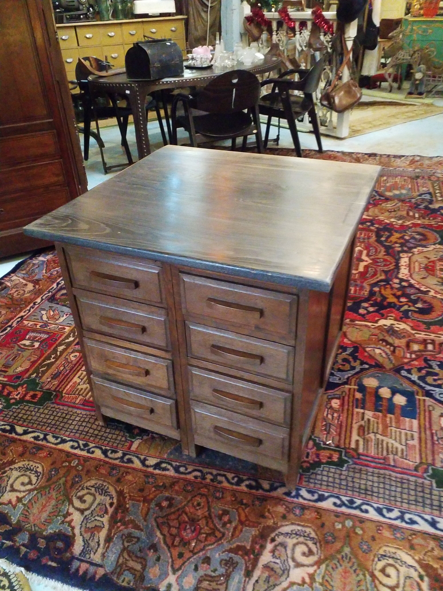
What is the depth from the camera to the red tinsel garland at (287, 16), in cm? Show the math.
Edge pixels: (281, 7), (292, 28)
Physical span across the view ≈ 26.1 cm
Span in the image = √((292 - 281)² + (28 - 7)²) = 24 px
Focal length ≈ 460 px
Distance = focal length × physical span / span in the image = 460 × 26.1 / 24 = 500.2 cm
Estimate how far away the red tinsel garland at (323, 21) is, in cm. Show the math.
Edge pixels: (312, 8), (333, 35)
Physical span across the view ≈ 33.5 cm
Span in the image = √((333 - 312)² + (35 - 8)²) = 34 px
Distance = focal length × physical span / span in the image = 460 × 33.5 / 34 = 453.2 cm
